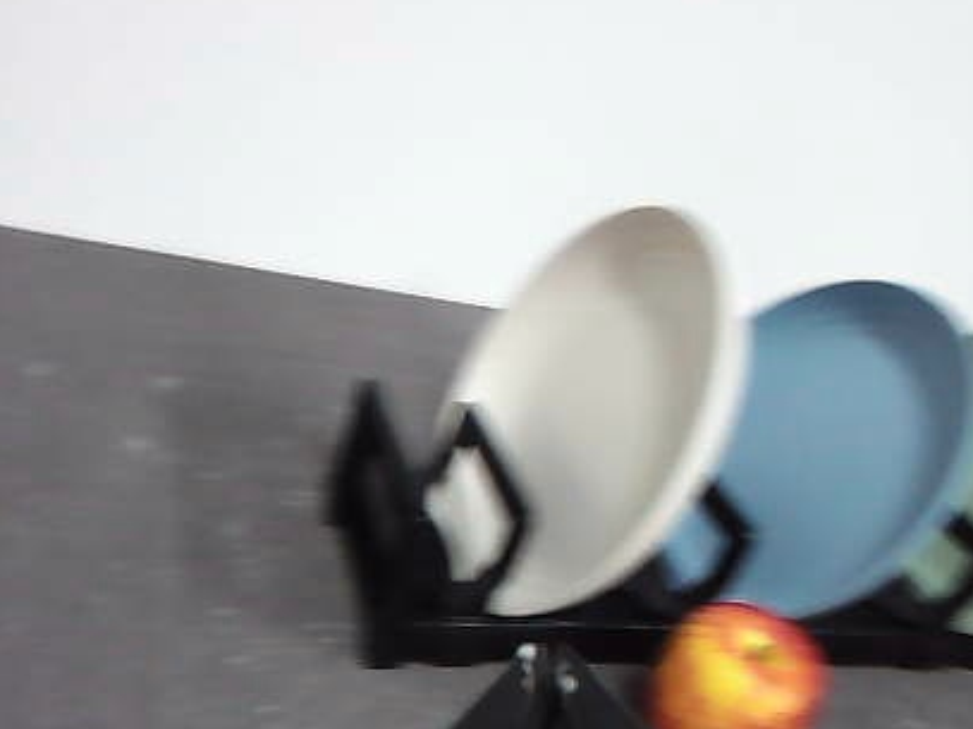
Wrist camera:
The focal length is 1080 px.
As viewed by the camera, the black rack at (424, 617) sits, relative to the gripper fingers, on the left.
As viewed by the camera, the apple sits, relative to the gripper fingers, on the right.
